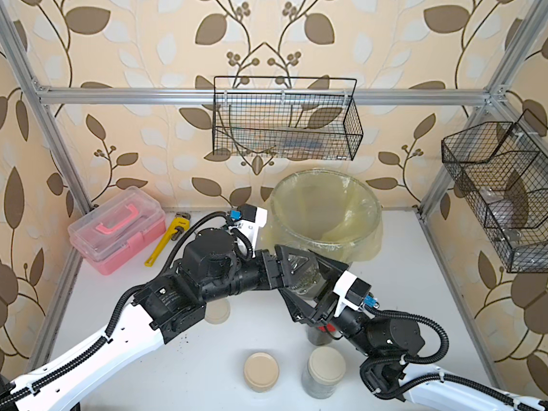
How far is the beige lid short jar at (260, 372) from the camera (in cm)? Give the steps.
Opposite edges: (242, 372), (279, 372)
Real size ≈ 8.2 cm
Apparent size = 279 − 242 = 37 px
Focal length ≈ 350 px
Depth = focal length × real size ÷ apparent size = 350 × 8.2 ÷ 37 = 77.6 cm
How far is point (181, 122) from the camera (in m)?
1.004
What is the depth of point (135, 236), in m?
1.056
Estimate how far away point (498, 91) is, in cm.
89.6
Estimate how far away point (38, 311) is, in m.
1.002
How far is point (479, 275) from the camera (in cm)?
100.8
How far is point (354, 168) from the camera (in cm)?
113.1
